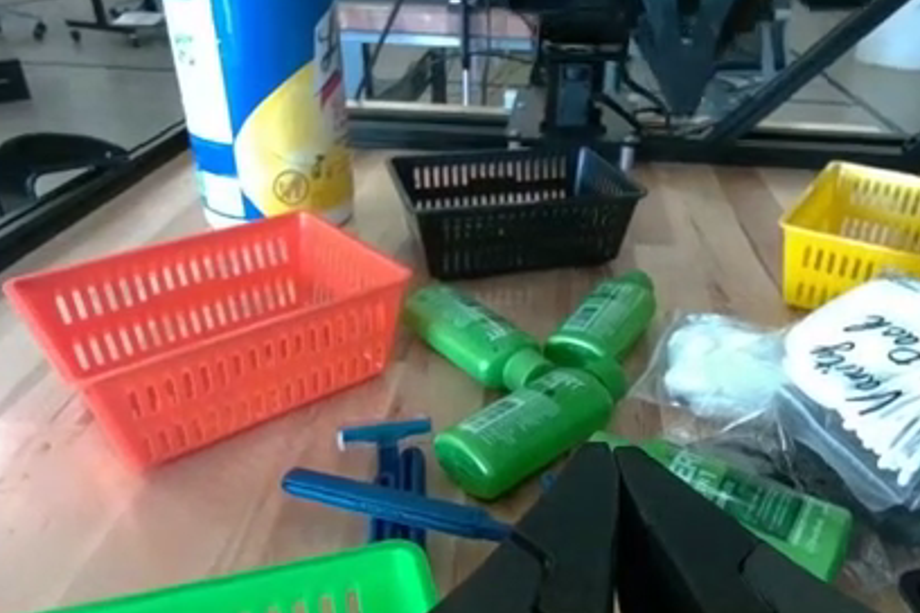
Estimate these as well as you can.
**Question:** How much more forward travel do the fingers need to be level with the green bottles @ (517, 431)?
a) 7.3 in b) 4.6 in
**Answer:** a

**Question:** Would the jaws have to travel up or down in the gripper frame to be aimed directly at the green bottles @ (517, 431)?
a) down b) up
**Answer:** a

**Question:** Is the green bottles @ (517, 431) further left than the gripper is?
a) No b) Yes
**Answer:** b

